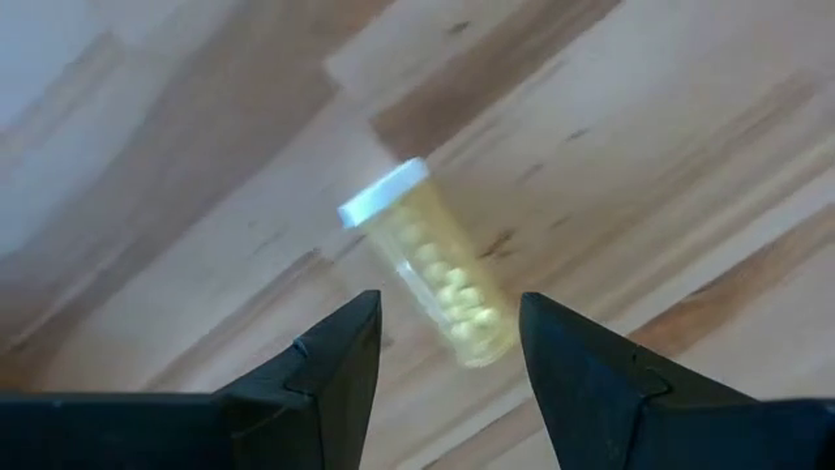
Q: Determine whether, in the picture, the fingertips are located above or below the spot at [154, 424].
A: above
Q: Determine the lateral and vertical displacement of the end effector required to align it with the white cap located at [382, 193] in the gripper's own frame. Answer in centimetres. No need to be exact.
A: left by 2 and up by 2
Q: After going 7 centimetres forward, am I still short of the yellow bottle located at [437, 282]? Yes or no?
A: no
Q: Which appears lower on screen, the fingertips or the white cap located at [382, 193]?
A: the fingertips
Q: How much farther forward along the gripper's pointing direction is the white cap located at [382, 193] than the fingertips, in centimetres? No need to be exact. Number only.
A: 4
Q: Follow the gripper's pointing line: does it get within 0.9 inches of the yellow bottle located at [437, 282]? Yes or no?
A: yes
